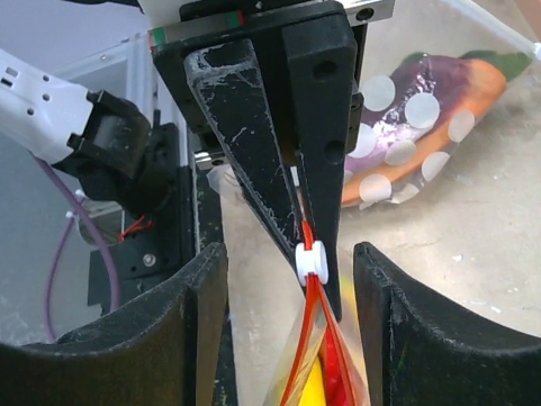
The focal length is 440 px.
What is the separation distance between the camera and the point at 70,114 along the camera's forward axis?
0.386 meters

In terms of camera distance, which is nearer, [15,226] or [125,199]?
[125,199]

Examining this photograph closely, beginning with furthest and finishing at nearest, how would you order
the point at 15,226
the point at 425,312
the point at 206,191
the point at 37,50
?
the point at 37,50, the point at 15,226, the point at 206,191, the point at 425,312

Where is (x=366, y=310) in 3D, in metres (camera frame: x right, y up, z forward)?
(0.026, -0.030, 0.120)

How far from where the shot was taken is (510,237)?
0.389 m

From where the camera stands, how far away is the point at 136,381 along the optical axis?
0.209 feet

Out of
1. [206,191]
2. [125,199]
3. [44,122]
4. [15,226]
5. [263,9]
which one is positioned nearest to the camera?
[263,9]

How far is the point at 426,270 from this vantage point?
1.314 feet

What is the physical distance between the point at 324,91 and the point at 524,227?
33.4cm

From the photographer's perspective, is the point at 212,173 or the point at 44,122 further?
the point at 212,173

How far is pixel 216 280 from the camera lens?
124mm

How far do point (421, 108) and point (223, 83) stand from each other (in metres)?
0.280

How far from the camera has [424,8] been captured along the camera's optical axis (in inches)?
14.01

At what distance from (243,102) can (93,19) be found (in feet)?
2.020

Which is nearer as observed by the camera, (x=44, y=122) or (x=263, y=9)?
(x=263, y=9)

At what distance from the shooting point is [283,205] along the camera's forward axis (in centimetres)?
16.3

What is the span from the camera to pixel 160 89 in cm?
62.2

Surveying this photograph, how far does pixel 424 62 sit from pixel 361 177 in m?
0.115

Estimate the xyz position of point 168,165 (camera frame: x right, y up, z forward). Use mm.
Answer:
(-123, 45, 541)

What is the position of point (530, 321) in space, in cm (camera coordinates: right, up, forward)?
(21.7, -9.9, 35.5)

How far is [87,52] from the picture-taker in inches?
27.16

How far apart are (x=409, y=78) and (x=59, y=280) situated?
44.3 cm

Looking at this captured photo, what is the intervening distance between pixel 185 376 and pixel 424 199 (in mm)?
383
